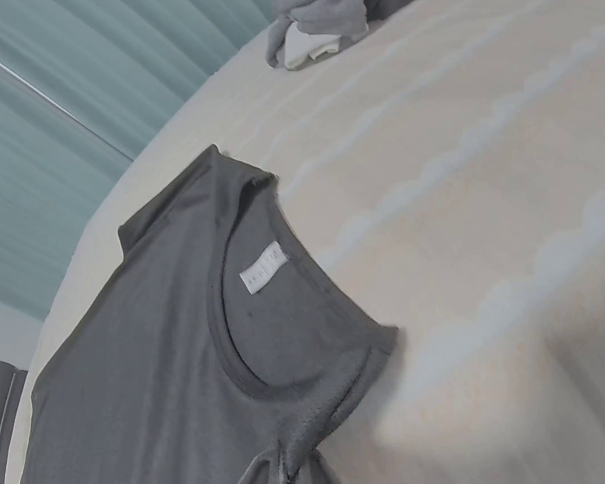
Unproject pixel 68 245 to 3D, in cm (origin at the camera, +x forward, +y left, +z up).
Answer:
(160.3, 154.0, 4.0)

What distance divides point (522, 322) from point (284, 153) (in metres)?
0.217

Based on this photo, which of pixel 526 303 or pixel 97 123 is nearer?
pixel 526 303

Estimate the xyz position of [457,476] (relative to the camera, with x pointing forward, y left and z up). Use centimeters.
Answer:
(6.7, -5.1, -7.1)

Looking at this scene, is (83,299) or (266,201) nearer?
(266,201)

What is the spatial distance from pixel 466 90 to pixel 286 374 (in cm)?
19.7

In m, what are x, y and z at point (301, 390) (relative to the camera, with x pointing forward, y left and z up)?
(0.106, 0.000, -0.059)

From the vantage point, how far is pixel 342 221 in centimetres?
16.5

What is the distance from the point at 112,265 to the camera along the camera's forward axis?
445mm

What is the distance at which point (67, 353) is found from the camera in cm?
34.9

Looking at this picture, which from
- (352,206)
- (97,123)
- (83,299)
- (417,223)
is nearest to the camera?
(417,223)

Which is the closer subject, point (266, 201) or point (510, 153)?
point (510, 153)

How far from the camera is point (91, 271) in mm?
556

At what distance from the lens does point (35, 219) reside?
1.426 metres

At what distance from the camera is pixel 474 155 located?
0.451 ft

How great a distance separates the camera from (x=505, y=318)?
0.090m

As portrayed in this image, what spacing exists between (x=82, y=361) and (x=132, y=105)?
1415 mm

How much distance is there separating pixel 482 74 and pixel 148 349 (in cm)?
31.2

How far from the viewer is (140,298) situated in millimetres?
267

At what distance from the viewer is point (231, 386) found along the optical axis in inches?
5.12

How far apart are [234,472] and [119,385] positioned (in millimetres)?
162

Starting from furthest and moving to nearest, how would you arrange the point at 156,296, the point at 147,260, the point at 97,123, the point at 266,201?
the point at 97,123 → the point at 147,260 → the point at 156,296 → the point at 266,201
